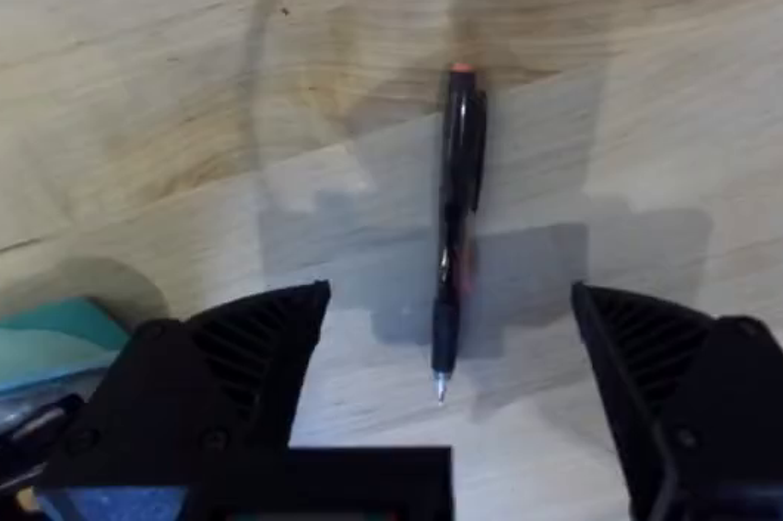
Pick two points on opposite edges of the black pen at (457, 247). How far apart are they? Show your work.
True span: about 13.2 cm
Endpoints: (450, 377), (468, 66)
Span in pixels = sqrt((468 - 450)^2 + (377 - 66)^2) = 312 px
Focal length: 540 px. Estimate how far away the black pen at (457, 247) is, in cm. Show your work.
Distance = focal length * true span / span in pixels = 540 * 13.2 / 312 = 22.8 cm
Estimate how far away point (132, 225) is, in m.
0.225
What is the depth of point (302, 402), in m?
0.255
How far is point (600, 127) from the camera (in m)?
0.212
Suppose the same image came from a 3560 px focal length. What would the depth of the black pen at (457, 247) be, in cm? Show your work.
Distance = focal length * true span / span in pixels = 3560 * 13.2 / 312 = 150.6 cm
